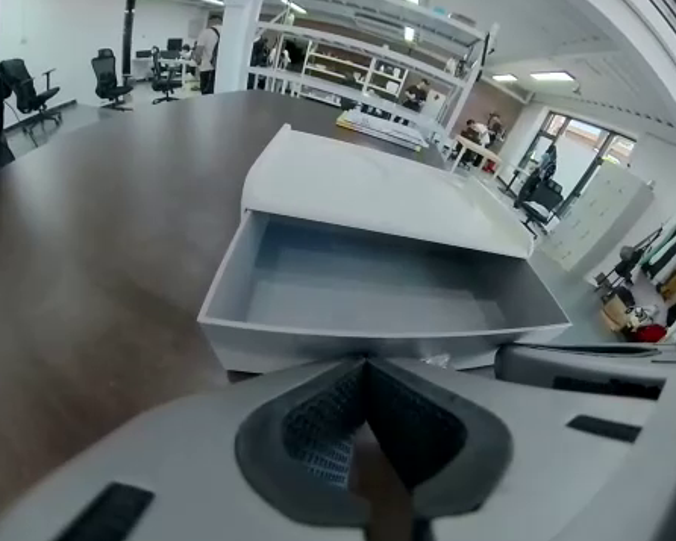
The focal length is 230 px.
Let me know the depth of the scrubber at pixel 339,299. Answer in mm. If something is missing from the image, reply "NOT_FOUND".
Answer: NOT_FOUND
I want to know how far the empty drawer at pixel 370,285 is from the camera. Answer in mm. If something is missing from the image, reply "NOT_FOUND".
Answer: Roughly 165 millimeters.
